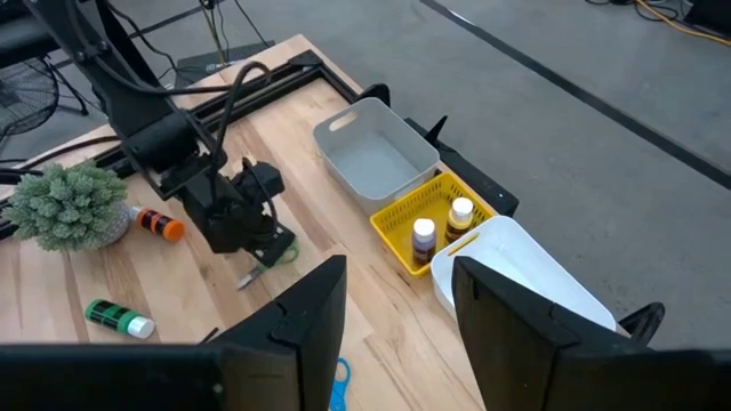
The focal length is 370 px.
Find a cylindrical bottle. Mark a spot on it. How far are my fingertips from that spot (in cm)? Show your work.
Where the fingertips would meet: at (401, 269), depth ~ 10.9 cm
Cylindrical bottle: at (105, 313), depth ~ 53.3 cm
Ahead = object depth - fingertip depth = 53.3 - 10.9 = 42.4 cm
Right of the fingertips ~ -38.8 cm
Down from the fingertips ~ 13.7 cm
Distance = sqrt(ahead**2 + right**2 + down**2) = sqrt(42.4**2 + (-38.8)**2 + 13.7**2) = 59.1 cm
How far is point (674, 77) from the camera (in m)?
1.960
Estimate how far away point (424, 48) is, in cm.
225.3
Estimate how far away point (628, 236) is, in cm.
149.5
